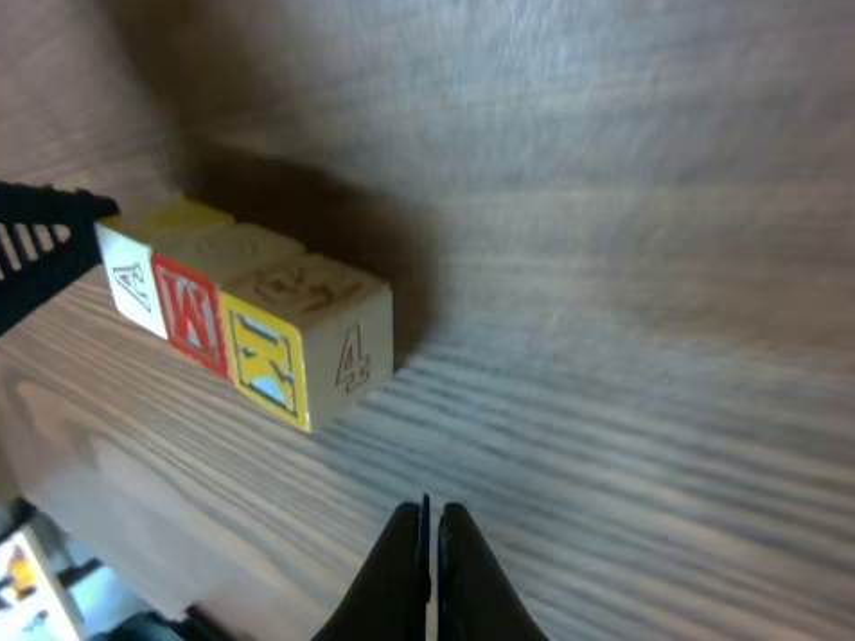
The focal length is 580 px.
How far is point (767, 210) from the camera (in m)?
0.088
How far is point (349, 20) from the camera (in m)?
0.121
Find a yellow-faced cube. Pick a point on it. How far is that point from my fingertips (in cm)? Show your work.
Where the fingertips would meet: at (431, 530), depth ~ 9.5 cm
Yellow-faced cube: at (308, 320), depth ~ 12.5 cm
Forward = object depth - fingertip depth = 12.5 - 9.5 = 3.0 cm
Right of the fingertips ~ -2.7 cm
Down from the fingertips ~ -3.4 cm
Straight-line distance = sqrt(forward**2 + right**2 + down**2) = sqrt(3.0**2 + (-2.7)**2 + (-3.4)**2) = 5.3 cm
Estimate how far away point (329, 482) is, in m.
0.202
